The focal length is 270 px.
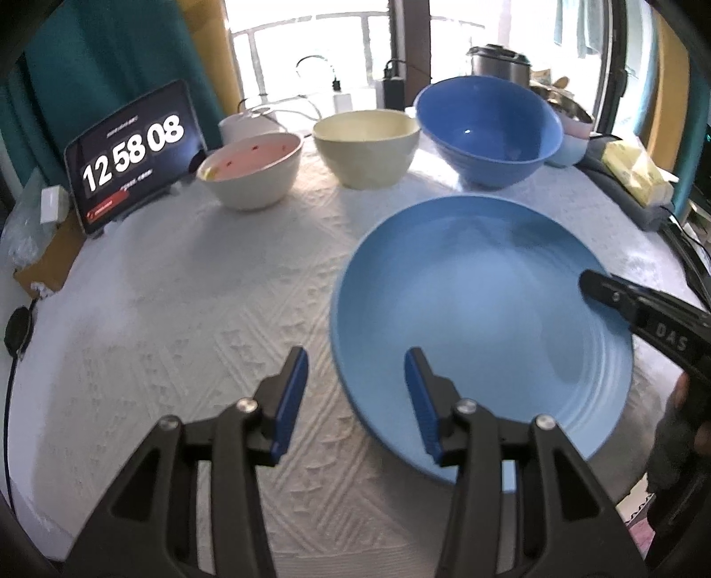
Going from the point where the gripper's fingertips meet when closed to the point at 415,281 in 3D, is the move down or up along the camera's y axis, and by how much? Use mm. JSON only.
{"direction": "up", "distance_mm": 38}

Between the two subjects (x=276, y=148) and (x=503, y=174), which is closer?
(x=503, y=174)

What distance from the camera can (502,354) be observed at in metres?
0.14

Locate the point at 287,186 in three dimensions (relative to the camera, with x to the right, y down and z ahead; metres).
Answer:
(-0.068, -0.103, 0.263)

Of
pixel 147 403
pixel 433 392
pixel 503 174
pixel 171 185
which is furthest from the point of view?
pixel 171 185

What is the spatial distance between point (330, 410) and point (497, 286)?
13.4 centimetres

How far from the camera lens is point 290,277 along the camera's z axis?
209 mm

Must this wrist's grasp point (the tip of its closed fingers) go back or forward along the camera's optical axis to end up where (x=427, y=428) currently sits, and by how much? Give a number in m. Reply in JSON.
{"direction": "back", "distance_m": 0.054}

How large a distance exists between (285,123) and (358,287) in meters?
0.38

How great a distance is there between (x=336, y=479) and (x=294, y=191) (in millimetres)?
275

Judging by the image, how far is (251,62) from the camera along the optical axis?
122.8cm

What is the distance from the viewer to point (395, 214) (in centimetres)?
17.3

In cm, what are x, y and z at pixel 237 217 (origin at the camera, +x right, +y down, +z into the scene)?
(-12.4, -7.4, 26.6)

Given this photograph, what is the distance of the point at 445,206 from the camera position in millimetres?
188

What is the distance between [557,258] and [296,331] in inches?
7.99

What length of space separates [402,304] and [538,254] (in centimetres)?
12.1

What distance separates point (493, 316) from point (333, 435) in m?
0.12

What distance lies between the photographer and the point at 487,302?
0.531ft

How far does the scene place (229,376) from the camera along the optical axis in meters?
0.16

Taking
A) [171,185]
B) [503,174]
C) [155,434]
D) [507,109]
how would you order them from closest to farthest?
[155,434]
[503,174]
[507,109]
[171,185]

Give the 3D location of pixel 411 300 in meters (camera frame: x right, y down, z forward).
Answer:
(0.034, 0.008, 0.159)

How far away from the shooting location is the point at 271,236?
0.24m

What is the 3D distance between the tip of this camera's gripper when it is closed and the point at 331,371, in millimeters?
36

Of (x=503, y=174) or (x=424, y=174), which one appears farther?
(x=424, y=174)

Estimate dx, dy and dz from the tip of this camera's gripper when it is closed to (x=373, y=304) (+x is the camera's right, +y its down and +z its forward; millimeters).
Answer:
(12, -25, 20)

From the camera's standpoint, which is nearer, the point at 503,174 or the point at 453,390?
the point at 453,390

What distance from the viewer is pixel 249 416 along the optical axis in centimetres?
7.1
